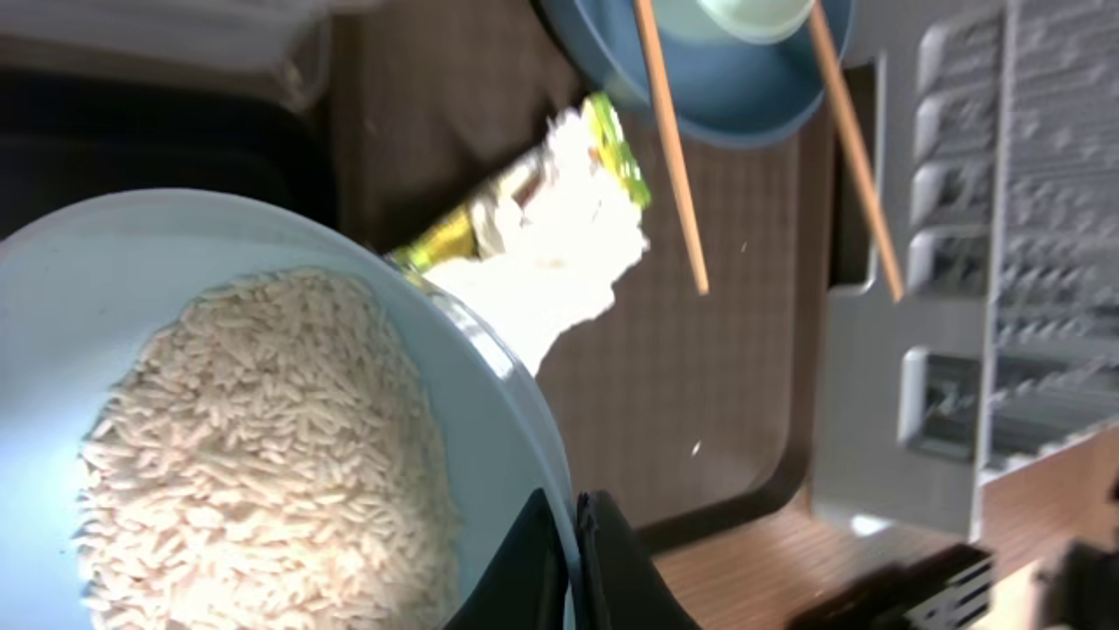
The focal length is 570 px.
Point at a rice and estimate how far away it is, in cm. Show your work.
Position in the image: (270, 518)
Edges: (84, 449), (441, 449)
Size in the image = 441 − 84 = 357 px
Real size ≈ 6.8 cm
Distance from the camera = focal length × real size ÷ size in the image = 570 × 6.8 ÷ 357 = 10.9 cm
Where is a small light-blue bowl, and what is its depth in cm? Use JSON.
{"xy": [747, 88], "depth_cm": 31.0}
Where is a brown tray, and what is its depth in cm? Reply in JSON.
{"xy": [667, 378], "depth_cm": 31.7}
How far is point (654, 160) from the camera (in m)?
0.301
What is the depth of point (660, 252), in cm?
30.8
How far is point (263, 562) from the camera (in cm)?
10.6
